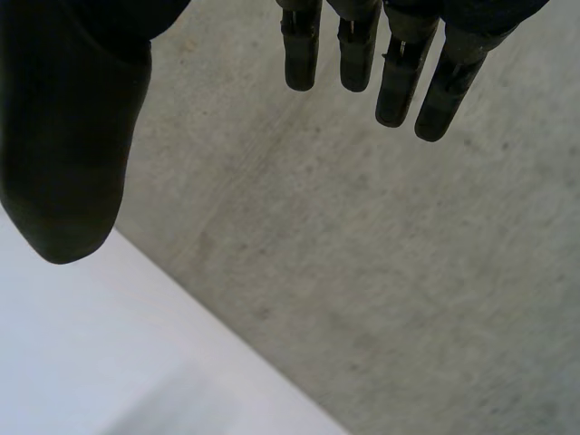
Along the viewing direction, how far away is pixel (560, 256)? Give it in centimetres. Leave out the unit. 60.2
How far is the grey concrete at pixel (381, 272) from me, looking through this camera? Give it in centimetres. Leave out the unit. 66.3
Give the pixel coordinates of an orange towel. orange towel not found
